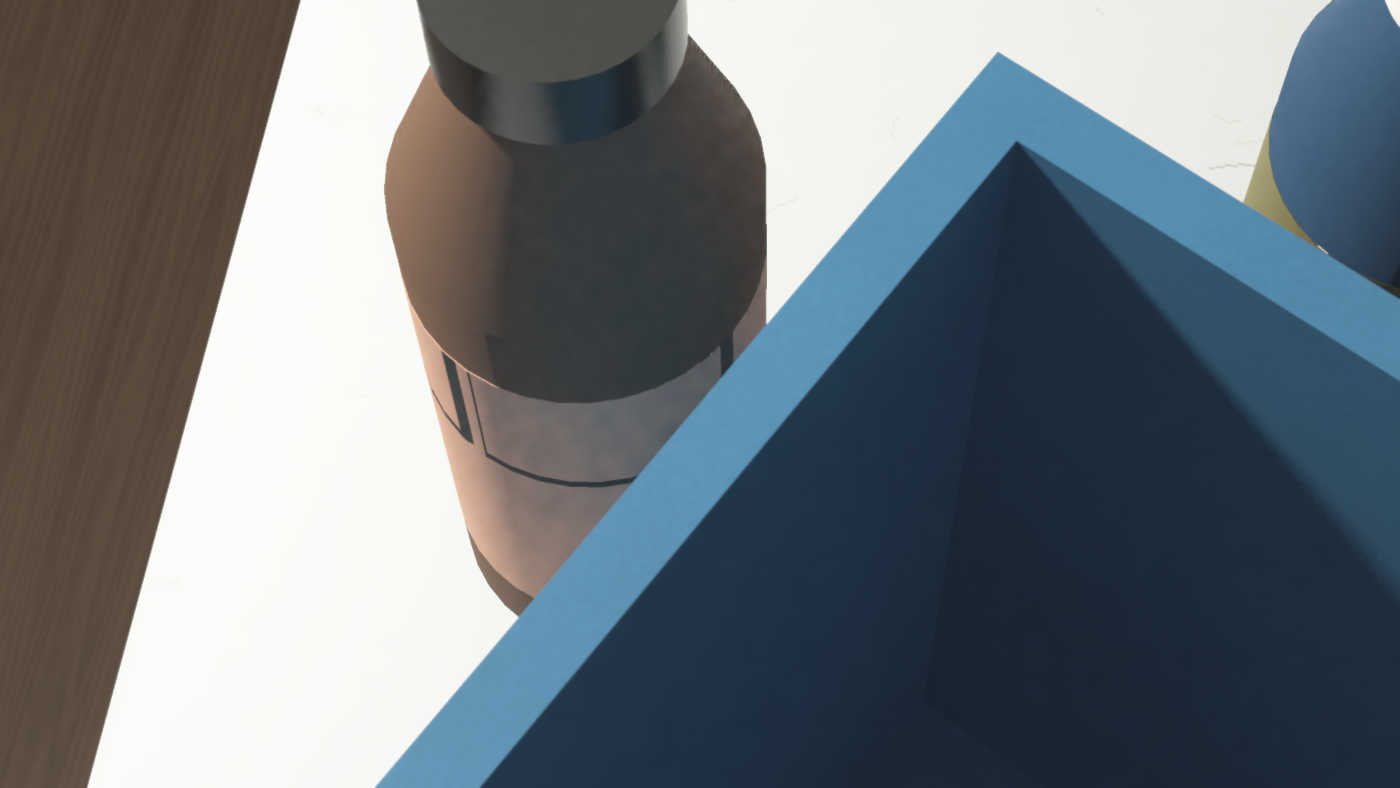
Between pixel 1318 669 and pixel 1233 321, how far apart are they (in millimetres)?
65

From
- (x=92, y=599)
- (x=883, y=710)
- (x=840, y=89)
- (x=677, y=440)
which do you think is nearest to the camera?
(x=677, y=440)

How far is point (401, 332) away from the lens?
443 mm

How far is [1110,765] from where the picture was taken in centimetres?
37.8

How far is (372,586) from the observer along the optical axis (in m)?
0.424

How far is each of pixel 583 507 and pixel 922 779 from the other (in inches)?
2.99

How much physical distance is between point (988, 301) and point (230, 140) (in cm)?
125.4

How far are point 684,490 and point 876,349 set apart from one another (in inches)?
1.11

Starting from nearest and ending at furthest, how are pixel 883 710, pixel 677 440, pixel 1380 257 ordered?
1. pixel 677 440
2. pixel 1380 257
3. pixel 883 710

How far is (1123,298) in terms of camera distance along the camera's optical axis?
0.887ft

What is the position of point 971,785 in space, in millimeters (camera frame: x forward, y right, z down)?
(405, 41, 59)

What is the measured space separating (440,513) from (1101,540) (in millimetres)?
141

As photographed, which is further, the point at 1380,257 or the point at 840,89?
the point at 840,89

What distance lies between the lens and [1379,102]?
0.332m

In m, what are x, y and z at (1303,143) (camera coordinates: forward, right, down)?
(0.346, 0.078, -0.033)

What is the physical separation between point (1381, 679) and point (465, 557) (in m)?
0.170

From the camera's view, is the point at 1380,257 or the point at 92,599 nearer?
the point at 1380,257

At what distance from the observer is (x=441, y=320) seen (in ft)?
1.087

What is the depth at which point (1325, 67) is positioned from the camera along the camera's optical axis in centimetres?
34.1

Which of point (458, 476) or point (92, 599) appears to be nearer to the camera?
point (458, 476)

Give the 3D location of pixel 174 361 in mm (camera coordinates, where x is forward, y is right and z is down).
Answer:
(1442, -285, -18)

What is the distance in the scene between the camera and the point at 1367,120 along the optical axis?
33.5 centimetres

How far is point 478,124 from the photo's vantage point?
0.980 ft
